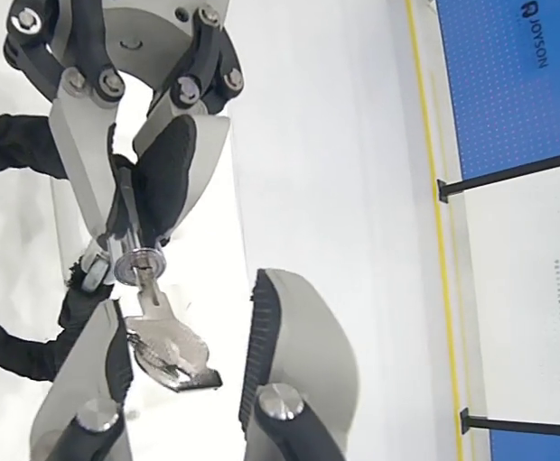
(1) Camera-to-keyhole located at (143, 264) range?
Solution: 0.15 m
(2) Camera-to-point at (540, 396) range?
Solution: 2.56 m
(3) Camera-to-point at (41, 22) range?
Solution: 0.14 m
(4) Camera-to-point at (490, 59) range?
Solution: 2.99 m
